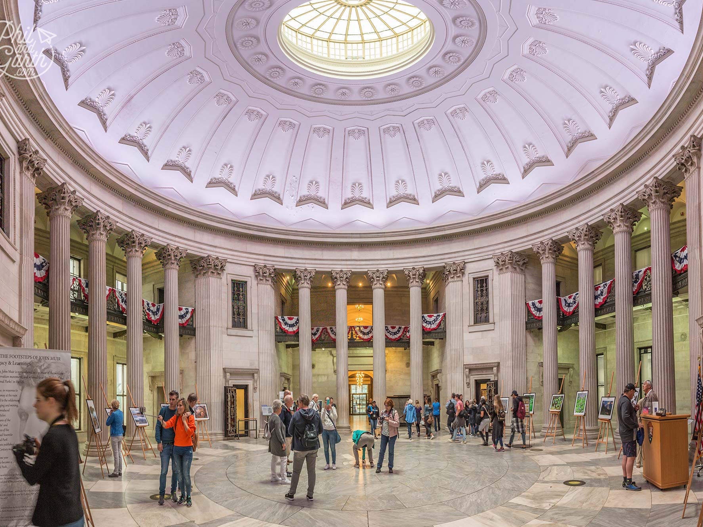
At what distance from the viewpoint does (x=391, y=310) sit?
131 feet

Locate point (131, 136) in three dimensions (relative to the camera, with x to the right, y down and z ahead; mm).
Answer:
(-8629, -4993, 24917)

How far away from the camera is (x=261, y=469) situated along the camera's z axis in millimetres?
16129

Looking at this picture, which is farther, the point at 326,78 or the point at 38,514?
the point at 326,78

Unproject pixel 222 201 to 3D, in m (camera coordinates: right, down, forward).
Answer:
(-6.14, -2.96, 30.12)

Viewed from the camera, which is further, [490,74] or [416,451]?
[490,74]

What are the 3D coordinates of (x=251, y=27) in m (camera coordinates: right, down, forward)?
(-3.62, -8.56, 22.84)

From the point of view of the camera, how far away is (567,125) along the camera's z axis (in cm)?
2548

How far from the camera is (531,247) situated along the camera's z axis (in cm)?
2809

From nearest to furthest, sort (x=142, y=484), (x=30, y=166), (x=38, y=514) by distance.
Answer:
(x=38, y=514), (x=142, y=484), (x=30, y=166)

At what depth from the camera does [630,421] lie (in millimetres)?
11793

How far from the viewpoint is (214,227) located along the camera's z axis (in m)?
29.1

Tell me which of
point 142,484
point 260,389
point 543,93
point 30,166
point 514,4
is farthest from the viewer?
point 260,389

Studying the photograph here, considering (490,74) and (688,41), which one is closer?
(688,41)

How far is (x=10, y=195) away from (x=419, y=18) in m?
16.2

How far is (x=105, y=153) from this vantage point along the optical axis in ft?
78.4

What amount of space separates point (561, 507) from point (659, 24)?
1504 centimetres

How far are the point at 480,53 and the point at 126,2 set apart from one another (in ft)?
42.3

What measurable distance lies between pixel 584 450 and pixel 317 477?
9215 mm

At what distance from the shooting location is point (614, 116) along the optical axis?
22.9 metres

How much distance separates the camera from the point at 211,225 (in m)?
28.9

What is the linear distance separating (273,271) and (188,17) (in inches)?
524

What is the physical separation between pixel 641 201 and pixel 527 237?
7.13m
